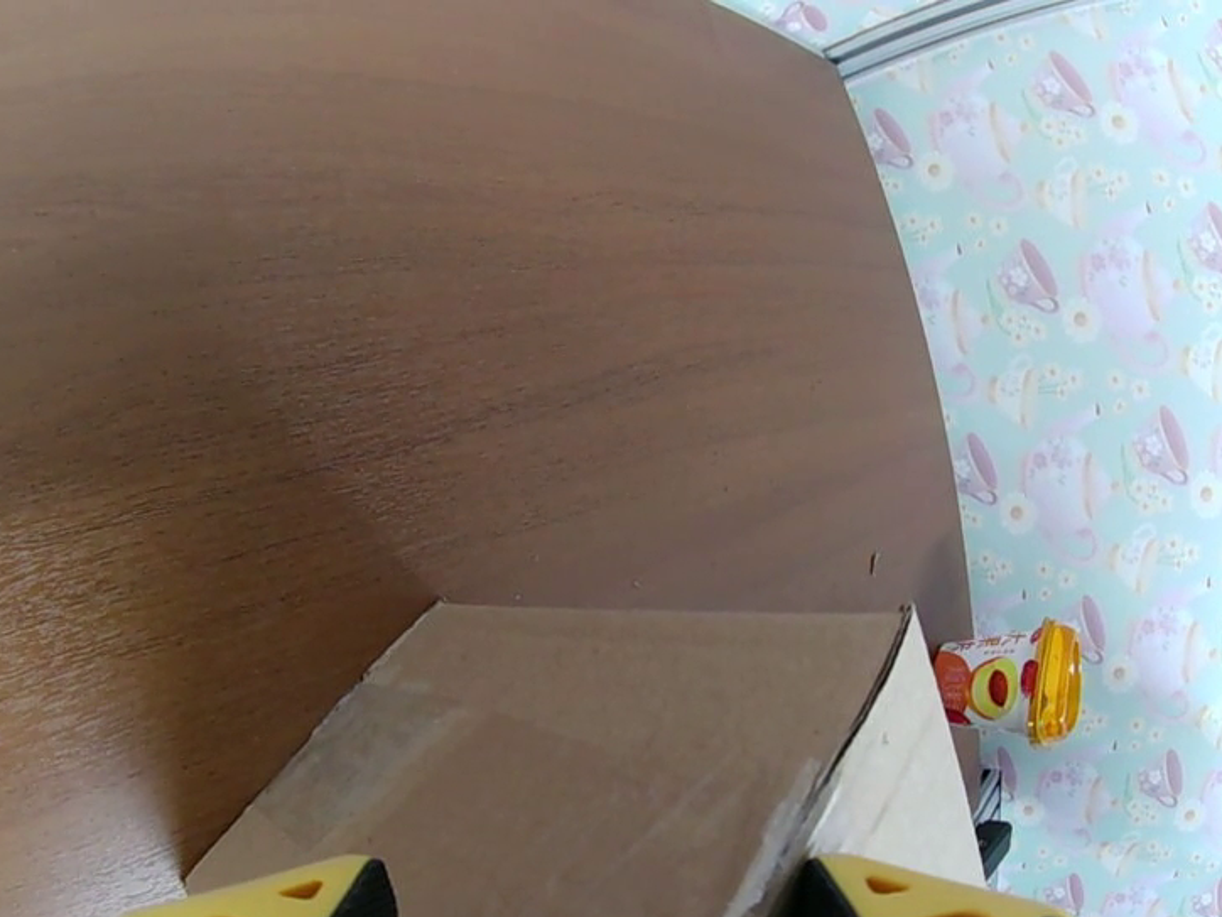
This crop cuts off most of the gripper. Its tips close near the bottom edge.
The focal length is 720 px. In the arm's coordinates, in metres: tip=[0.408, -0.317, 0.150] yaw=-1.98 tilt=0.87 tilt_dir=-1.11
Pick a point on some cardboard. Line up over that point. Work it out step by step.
Cardboard: at (600, 760)
Where the gripper would land: (376, 772)
Error right in the picture ≈ 0.023 m
Error up in the picture ≈ 0.010 m
Picture right, in the arm's axes = (cos(yaw), sin(yaw)) = (cos(-1.98), sin(-1.98)) = (-0.398, -0.917)
Picture up, in the arm's axes = (-sin(yaw), cos(yaw)) = (0.917, -0.398)
Move = error right * picture right + error up * picture up = 0.023 * (-0.398, -0.917) + 0.010 * (0.917, -0.398) = (0.000, -0.025) m
Goal = tip + move = (0.408, -0.317) + (0.000, -0.025) = (0.408, -0.342) m
Distance to move = sqrt(0.000^2 + (-0.025)^2) = 0.025 m
Already lined up (within 0.02 m)? 0.025 >= 0.02, so no
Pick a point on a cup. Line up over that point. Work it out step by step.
Cup: at (1013, 681)
Where the gripper would land: (376, 772)
Error right in the picture ≈ 0.440 m
Error up in the picture ≈ -0.007 m, after correcting for the viewing angle (in raw pixels, the point is above the landing spot)
Picture right, in the arm's axes = (cos(yaw), sin(yaw)) = (cos(-1.98), sin(-1.98)) = (-0.398, -0.917)
Picture up, in the arm's axes = (-sin(yaw), cos(yaw)) = (0.917, -0.398)
Move = error right * picture right + error up * picture up = 0.440 * (-0.398, -0.917) + (-0.007) * (0.917, -0.398) = (-0.182, -0.401) m
Goal = tip + move = (0.408, -0.317) + (-0.182, -0.401) = (0.226, -0.718) m
Distance to move = sqrt((-0.182)^2 + (-0.401)^2) = 0.440 m
Already lined up (within 0.02 m)? 0.440 >= 0.02, so no
